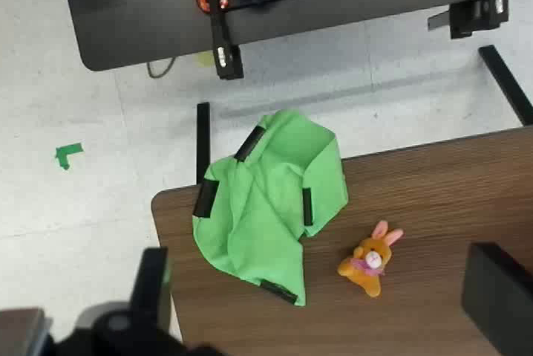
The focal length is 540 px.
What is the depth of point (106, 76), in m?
1.404
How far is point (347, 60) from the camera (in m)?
1.323
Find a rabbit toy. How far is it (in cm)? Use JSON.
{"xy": [370, 256], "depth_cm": 64.6}
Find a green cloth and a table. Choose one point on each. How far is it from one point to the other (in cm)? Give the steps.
Green cloth: at (266, 212), depth ≈ 66.1 cm
Table: at (457, 189), depth ≈ 64.3 cm
Gap in the image plane ≈ 22.6 cm
Depth gap = 66.1 − 64.3 = 1.8 cm
Total distance = √(gap in the image plane² + depth gap²) = √(22.6² + 1.8²) = 22.7 cm
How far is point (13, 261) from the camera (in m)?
1.575
